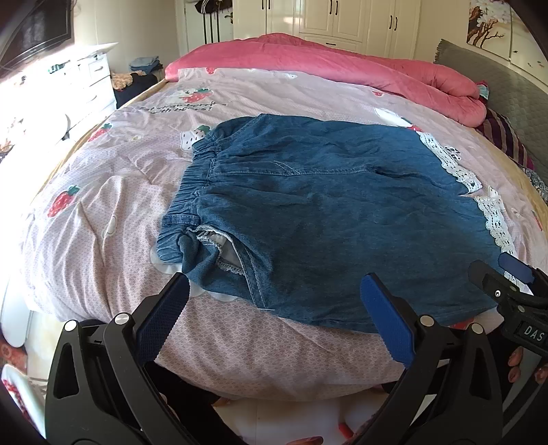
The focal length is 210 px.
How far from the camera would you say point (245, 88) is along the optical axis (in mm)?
508

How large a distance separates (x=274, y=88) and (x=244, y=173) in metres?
0.41

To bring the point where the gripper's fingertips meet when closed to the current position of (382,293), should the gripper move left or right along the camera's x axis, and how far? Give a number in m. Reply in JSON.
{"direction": "right", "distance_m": 0.050}

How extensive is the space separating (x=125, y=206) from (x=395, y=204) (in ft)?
1.09

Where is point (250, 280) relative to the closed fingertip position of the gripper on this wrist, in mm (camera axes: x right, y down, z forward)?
(-16, 10, 17)

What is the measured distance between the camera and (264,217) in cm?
19.4

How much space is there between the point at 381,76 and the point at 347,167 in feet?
2.10

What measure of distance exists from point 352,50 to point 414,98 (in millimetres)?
2137

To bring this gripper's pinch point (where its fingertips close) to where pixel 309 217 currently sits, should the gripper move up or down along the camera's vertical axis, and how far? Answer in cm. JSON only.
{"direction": "up", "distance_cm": 3.5}

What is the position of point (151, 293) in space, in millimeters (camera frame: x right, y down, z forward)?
(-113, 69, 163)

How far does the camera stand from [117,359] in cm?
4.1

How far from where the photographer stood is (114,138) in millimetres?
334

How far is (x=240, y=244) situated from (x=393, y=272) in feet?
0.46

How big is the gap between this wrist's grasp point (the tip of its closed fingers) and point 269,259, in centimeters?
2.4

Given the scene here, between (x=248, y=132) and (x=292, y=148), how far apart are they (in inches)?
2.79

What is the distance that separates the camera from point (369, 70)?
57.4 cm

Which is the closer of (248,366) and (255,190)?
(248,366)

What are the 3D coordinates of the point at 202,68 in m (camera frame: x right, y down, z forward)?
(-0.271, -0.579, 0.629)

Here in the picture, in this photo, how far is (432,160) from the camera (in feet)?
1.06

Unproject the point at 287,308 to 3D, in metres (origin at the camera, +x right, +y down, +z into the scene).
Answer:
(0.011, 0.066, 0.145)

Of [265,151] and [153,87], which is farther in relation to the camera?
[153,87]

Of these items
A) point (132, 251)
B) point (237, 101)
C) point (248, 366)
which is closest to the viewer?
point (248, 366)

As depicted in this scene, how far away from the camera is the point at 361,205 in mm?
220

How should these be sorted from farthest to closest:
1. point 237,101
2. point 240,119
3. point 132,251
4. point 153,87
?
point 153,87 → point 237,101 → point 240,119 → point 132,251

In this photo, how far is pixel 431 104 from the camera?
1.920ft

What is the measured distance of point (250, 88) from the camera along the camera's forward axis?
20.03 inches

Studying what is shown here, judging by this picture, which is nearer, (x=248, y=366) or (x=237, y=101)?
(x=248, y=366)
